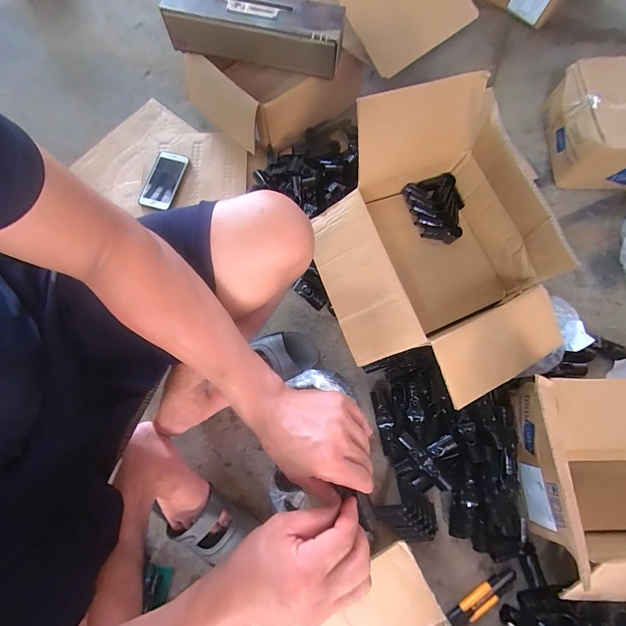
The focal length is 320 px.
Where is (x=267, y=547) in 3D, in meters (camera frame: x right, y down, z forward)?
(-0.039, 0.203, 0.278)

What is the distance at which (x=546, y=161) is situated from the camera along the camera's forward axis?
92.0 centimetres

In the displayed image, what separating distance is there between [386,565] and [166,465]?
0.39 metres

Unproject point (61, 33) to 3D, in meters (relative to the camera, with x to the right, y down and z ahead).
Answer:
(-0.830, -0.922, 1.057)

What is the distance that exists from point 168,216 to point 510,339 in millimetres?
599

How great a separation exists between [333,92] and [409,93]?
14.29 inches

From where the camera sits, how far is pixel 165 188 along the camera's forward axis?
0.83m

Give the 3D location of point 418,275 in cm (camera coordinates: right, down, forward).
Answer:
(22.5, -8.1, 68.3)

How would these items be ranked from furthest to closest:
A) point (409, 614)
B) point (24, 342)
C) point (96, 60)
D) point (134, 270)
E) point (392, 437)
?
point (96, 60) → point (392, 437) → point (409, 614) → point (24, 342) → point (134, 270)

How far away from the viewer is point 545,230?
0.54 metres

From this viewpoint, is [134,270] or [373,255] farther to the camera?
[373,255]

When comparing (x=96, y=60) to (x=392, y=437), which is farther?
(x=96, y=60)

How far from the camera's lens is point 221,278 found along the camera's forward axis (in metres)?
0.38

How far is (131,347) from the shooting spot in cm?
42.4

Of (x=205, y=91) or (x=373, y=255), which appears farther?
(x=205, y=91)

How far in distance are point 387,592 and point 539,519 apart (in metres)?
0.33

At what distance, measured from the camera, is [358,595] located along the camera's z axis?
0.27m

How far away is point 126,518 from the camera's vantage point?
45.2cm

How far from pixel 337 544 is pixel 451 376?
36.8cm

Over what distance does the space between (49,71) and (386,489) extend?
4.873ft

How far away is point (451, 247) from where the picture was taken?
2.322 ft

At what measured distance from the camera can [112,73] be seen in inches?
40.56

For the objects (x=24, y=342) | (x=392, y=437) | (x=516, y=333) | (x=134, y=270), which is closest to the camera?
(x=134, y=270)
